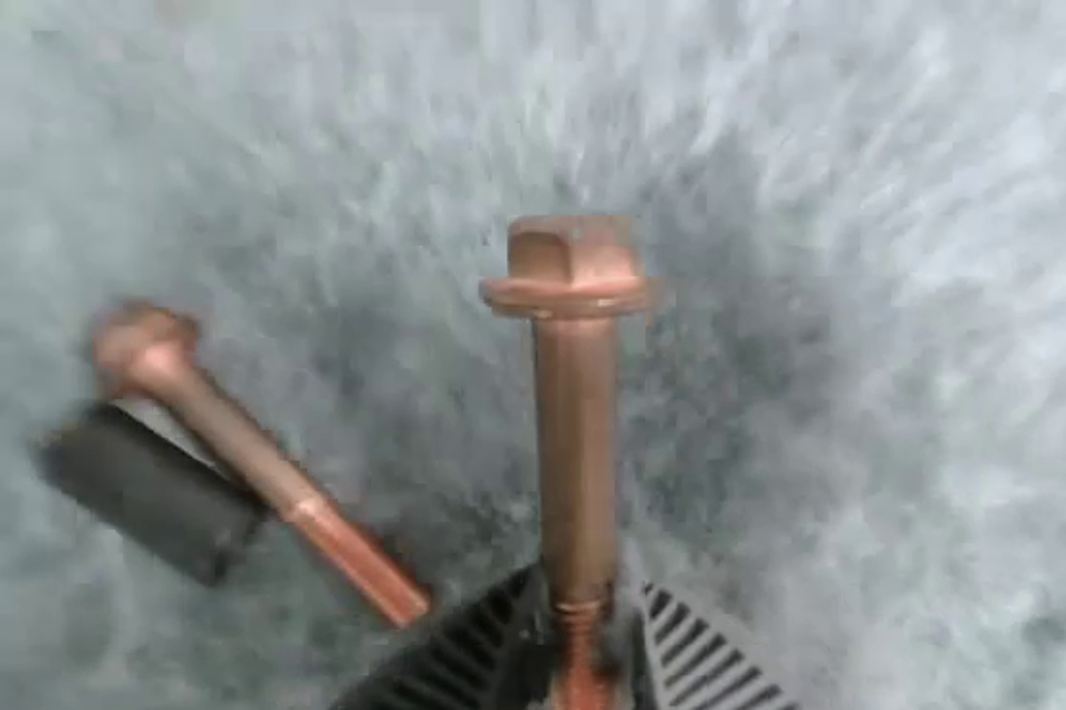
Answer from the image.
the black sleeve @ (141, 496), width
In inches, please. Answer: 0.8
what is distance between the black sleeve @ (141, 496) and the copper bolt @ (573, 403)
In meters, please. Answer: 0.101
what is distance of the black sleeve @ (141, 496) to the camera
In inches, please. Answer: 6.4
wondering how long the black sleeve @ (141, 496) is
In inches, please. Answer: 1.6
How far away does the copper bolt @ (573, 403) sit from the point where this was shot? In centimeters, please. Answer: 10.6
